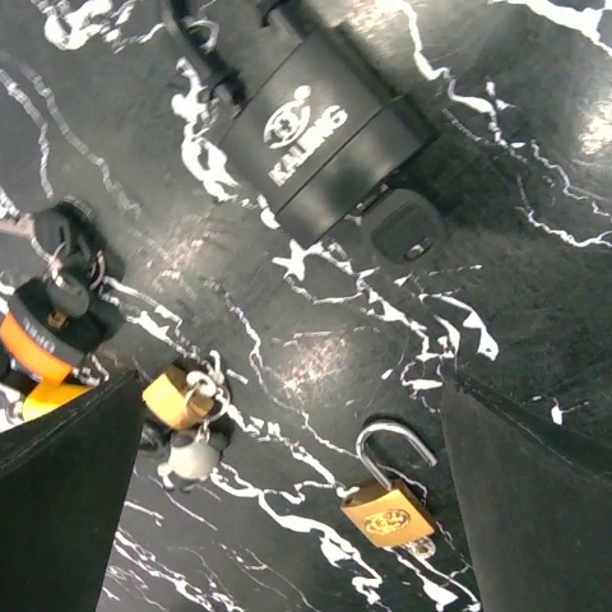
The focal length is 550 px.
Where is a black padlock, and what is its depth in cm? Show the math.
Location: (325, 133)
Edges: (222, 136), (343, 38)
Size in the image = sqrt((343 - 222)^2 + (136 - 38)^2) = 156 px
Actual size ≈ 4.9 cm
Distance = focal length * actual size / size in the image = 550 * 4.9 / 156 = 17.3 cm
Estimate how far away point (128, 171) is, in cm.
23.1
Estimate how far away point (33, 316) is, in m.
0.260
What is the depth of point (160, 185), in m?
0.229
